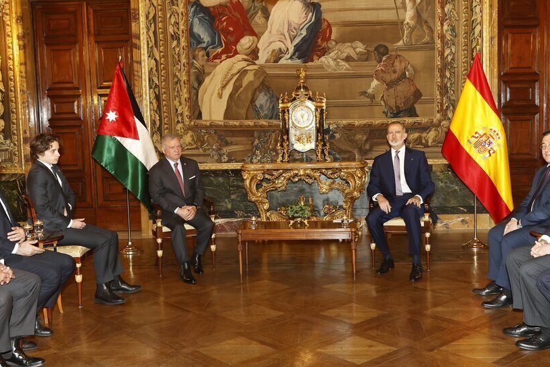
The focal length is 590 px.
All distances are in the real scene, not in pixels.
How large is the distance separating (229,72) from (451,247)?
3.79m

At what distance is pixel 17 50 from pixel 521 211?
6.67 metres

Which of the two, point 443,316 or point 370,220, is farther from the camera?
point 370,220

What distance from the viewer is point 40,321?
4493mm

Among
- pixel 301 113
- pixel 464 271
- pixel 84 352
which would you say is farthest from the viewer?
pixel 301 113

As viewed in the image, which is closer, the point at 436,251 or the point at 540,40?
the point at 436,251

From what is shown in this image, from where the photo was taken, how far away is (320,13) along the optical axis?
8.17 m

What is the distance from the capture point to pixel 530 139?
8.30 meters

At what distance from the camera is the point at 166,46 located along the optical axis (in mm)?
8268

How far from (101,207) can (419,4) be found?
5.31 m

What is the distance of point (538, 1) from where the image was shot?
813cm

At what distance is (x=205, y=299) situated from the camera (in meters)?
5.20

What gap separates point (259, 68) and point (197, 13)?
3.74ft

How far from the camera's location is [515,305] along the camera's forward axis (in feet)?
13.6

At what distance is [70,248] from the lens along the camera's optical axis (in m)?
5.03

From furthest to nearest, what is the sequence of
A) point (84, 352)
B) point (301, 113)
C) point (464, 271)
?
point (301, 113) → point (464, 271) → point (84, 352)

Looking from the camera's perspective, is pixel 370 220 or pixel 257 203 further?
pixel 257 203

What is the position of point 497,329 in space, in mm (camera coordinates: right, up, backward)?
(1581, -1038, -4150)

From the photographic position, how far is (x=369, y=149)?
27.0 ft

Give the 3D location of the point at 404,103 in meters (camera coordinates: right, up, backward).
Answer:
(1.79, 1.11, -8.15)

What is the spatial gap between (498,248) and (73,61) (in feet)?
20.8

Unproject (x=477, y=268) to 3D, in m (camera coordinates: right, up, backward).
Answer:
(2.06, -0.87, -5.98)

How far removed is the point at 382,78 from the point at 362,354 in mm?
5136
